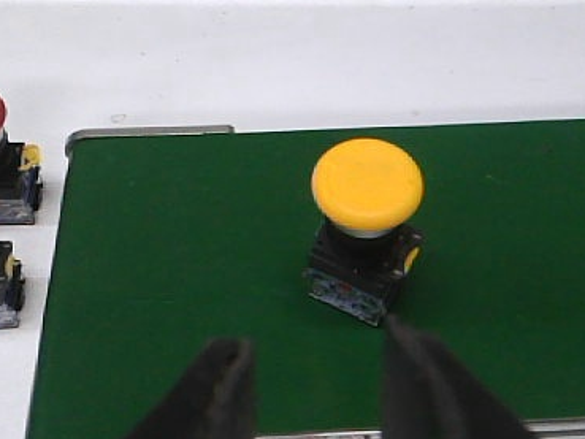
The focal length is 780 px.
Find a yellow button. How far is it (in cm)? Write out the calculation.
Pixel: (365, 181)
Edges: (311, 185), (422, 185)
Apparent span = 422 - 311 = 111 px
Physical span ≈ 3.8 cm
Distance from the camera = focal length · physical span / apparent span = 780 · 3.8 / 111 = 26.7 cm
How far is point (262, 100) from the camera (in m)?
0.48
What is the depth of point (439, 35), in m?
0.52
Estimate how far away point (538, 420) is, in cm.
29.5
